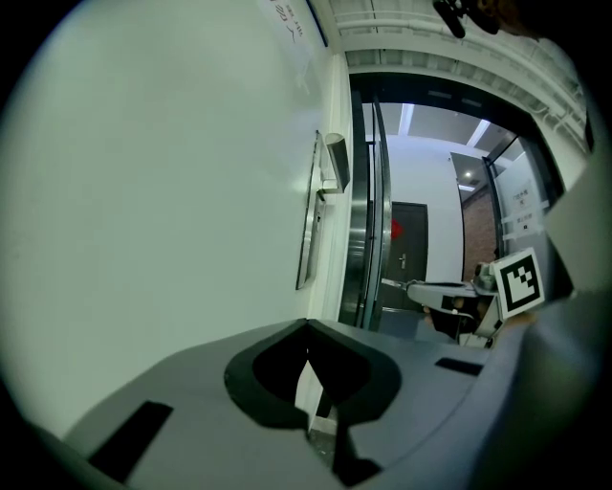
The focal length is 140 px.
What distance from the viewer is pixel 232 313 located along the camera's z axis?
0.400 feet

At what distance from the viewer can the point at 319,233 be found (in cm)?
29.9

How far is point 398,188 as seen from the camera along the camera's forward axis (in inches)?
106.88

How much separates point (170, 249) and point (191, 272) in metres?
0.02

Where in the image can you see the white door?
[162, 211]

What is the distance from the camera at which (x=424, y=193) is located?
2526 mm

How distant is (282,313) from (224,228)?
0.520 ft

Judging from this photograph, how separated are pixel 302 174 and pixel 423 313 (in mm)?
3521

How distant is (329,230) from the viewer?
1.053 feet

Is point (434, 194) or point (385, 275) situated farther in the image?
point (434, 194)

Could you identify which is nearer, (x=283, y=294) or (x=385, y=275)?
(x=283, y=294)

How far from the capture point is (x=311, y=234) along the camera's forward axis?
0.26 metres

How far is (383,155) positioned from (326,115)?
462 mm

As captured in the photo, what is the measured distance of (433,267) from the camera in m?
2.33

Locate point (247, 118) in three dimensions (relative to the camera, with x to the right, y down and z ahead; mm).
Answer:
(-56, -123, 106)

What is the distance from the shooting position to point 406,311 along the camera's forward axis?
7.848 feet

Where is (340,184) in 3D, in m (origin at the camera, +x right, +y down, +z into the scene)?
(0.064, -0.110, 0.242)

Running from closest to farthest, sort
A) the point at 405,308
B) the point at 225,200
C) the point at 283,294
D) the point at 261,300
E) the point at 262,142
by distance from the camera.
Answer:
1. the point at 225,200
2. the point at 262,142
3. the point at 261,300
4. the point at 283,294
5. the point at 405,308
